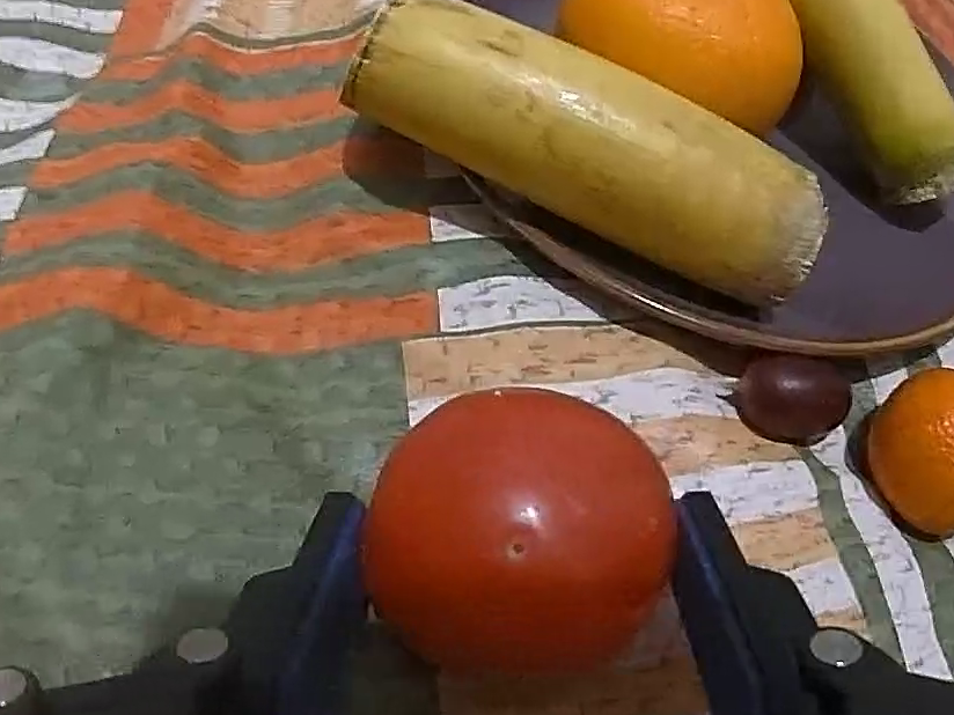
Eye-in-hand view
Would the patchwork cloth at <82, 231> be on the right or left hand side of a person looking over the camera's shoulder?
left
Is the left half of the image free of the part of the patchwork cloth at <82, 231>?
no
